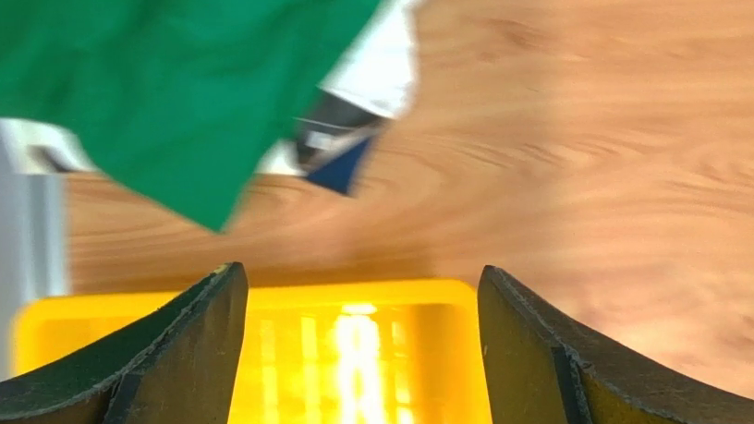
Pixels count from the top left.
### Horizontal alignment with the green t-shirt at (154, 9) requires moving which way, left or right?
left

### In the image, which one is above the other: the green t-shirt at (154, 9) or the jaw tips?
the green t-shirt at (154, 9)

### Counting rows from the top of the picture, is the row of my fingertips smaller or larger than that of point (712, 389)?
smaller

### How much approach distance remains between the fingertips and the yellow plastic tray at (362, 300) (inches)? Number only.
3.2

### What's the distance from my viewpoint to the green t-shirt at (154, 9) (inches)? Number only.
10.0

